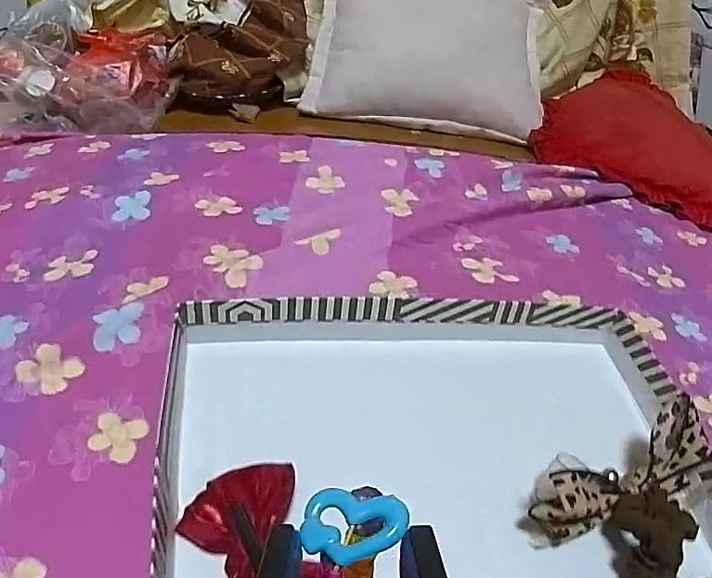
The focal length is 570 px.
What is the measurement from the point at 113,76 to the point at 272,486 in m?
0.745

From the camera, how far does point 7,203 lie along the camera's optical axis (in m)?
0.533

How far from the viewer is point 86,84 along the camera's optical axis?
768 millimetres

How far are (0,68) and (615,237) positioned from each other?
36.50 inches

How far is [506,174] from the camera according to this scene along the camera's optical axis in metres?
0.655

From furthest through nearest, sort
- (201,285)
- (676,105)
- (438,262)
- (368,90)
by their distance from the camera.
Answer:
(676,105)
(368,90)
(438,262)
(201,285)

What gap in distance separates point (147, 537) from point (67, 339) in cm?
16.3

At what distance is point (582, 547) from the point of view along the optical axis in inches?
10.97

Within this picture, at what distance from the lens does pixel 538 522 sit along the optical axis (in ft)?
0.903

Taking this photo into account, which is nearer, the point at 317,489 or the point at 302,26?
the point at 317,489

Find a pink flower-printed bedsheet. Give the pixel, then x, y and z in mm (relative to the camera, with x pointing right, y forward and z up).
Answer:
(261, 248), at (-80, 488, 36)

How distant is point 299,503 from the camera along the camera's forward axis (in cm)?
28.5

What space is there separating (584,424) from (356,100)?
0.675 m

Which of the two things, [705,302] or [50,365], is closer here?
[50,365]

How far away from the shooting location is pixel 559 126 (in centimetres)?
87.8

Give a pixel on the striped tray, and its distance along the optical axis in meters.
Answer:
(402, 311), 0.388 meters

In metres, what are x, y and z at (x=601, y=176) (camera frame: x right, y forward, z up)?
(0.334, 0.735, 0.168)

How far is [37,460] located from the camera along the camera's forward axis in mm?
287

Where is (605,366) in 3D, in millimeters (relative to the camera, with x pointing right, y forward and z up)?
(193, 411, -53)
